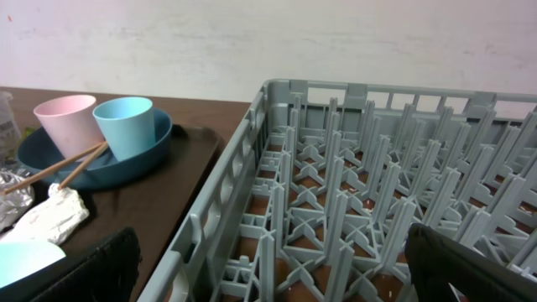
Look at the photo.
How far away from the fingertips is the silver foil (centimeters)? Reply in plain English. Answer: 37 centimetres.
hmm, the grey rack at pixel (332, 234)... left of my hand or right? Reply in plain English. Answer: I'd say right.
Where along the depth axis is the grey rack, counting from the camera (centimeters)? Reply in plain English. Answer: About 24 centimetres from the camera.
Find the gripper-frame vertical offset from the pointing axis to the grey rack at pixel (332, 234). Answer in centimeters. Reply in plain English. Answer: You'd move 10 centimetres down.
